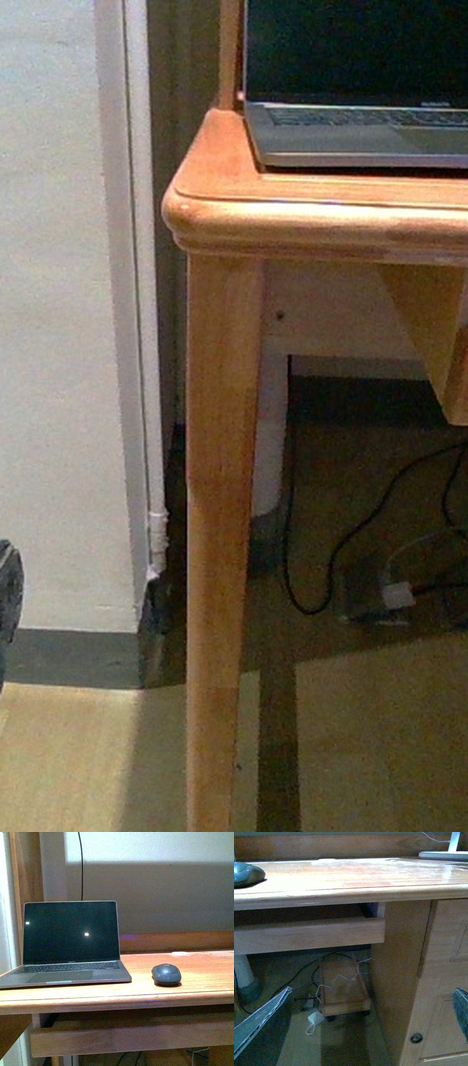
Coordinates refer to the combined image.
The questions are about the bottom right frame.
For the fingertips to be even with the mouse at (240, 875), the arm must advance 10.5 in.
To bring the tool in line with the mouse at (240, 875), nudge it left.
